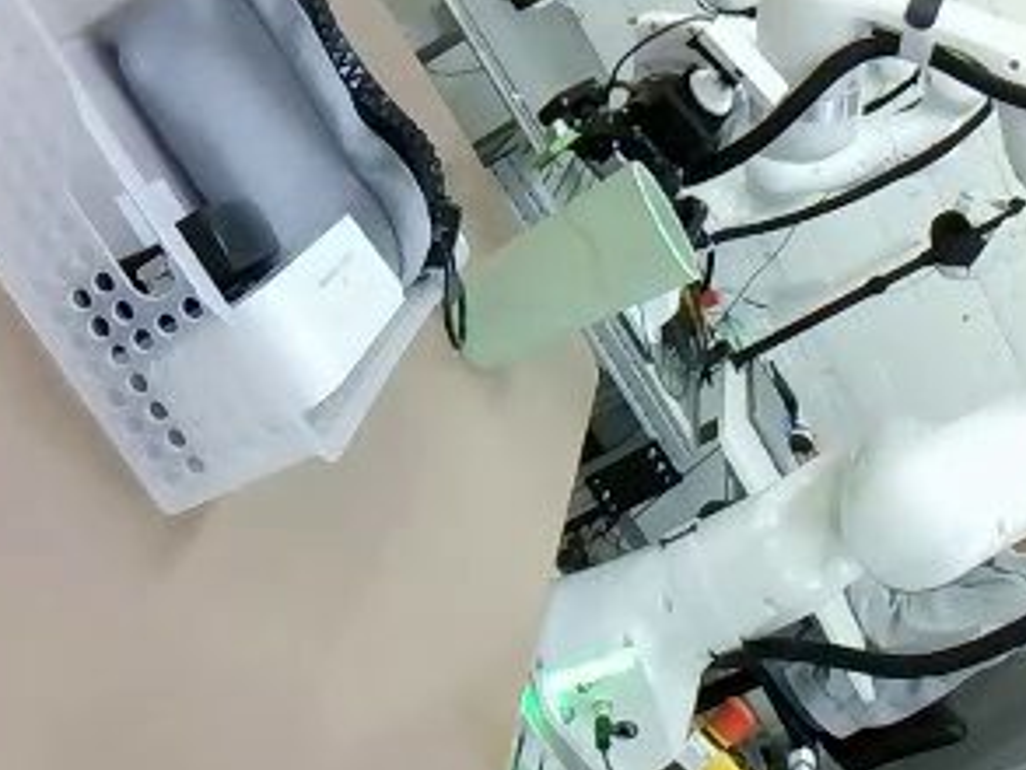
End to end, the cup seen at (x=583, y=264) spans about 0.168 m.
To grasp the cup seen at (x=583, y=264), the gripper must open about 0.079 m.
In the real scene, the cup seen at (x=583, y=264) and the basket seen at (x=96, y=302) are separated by 0.453 m, point to point.
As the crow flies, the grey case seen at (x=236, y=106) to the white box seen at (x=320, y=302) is 0.147 m.
